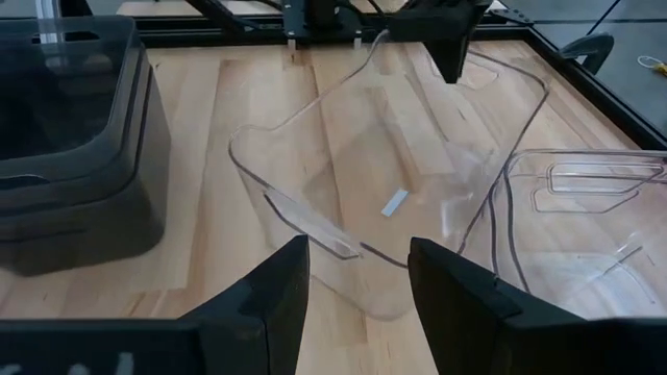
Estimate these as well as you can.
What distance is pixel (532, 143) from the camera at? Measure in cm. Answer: roughly 41.7 cm
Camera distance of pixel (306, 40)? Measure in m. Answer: roughly 0.534 m
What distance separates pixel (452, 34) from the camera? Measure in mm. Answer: roughly 249 mm
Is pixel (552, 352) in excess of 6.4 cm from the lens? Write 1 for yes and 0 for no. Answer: 0
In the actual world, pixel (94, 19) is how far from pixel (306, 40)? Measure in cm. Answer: roughly 29.4 cm
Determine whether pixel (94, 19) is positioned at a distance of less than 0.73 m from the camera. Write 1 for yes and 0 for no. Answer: 1
